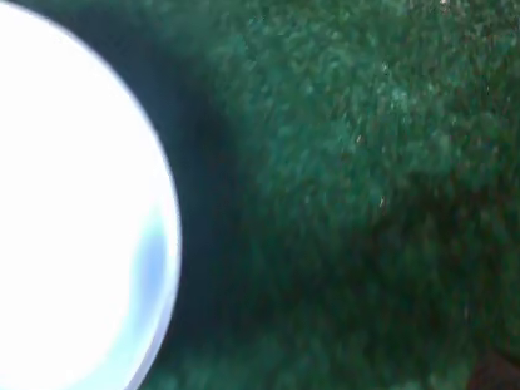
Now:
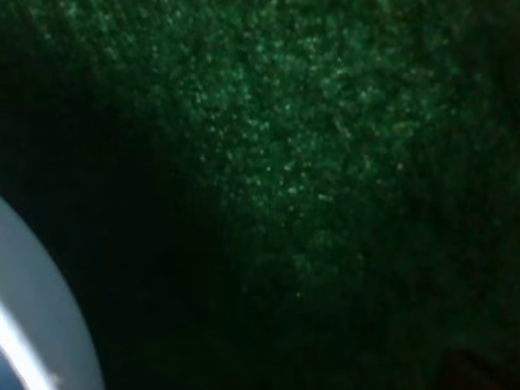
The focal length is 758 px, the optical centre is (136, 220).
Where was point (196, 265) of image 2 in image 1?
[211, 149]
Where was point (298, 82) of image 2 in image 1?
[269, 42]
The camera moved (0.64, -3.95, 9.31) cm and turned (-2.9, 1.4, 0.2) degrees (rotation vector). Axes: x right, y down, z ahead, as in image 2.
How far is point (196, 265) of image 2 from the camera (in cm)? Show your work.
Match in image 1: (211, 149)
Lens distortion: small
Corrected for the turn = (211, 149) rotated by (2.9, -1.4, -0.2) degrees = (192, 110)
Shift in y = 110 - 265 = -155 px
Pixels from centre = 110 - 220 = -110 px
Depth = (focal length · move down - pixels from centre · move ahead) / shift = (758 · (-3.95) - (-110) · 9.31) / (-155) = (-2994.1 - (-1024.1)) / (-155) = -1970 / (-155) = 12.7 cm
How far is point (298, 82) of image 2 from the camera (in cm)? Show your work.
Match in image 1: (269, 42)
Lens distortion: small
Corrected for the turn = (269, 42) rotated by (2.9, -1.4, -0.2) degrees = (251, 1)
Shift in y = 1 - 82 = -81 px
Pixels from centre = 1 - 220 = -219 px
Depth = (focal length · move down - pixels from centre · move ahead) / shift = (758 · (-3.95) - (-219) · 9.31) / (-81) = (-2994.1 - (-2038.89)) / (-81) = -955.21 / (-81) = 11.8 cm
